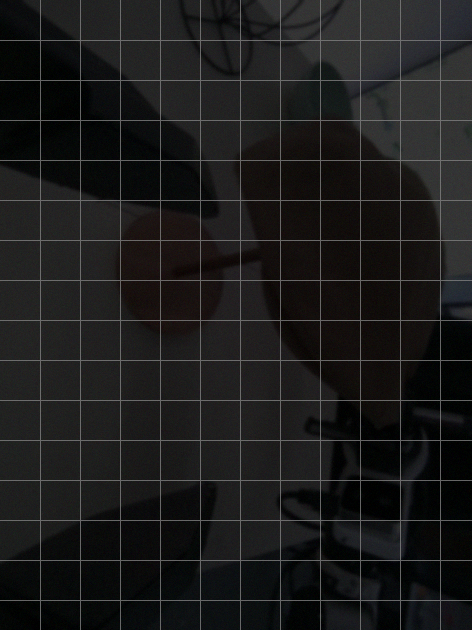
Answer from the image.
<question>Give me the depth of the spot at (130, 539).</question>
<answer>About 78 millimeters.</answer>
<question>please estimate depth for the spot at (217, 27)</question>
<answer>Close to 499 millimeters.</answer>
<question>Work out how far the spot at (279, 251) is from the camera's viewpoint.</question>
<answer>Roughly 235 millimeters.</answer>
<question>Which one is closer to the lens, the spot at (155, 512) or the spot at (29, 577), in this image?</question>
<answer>The spot at (29, 577) is closest.</answer>
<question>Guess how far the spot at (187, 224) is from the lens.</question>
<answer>Maybe 436 millimeters.</answer>
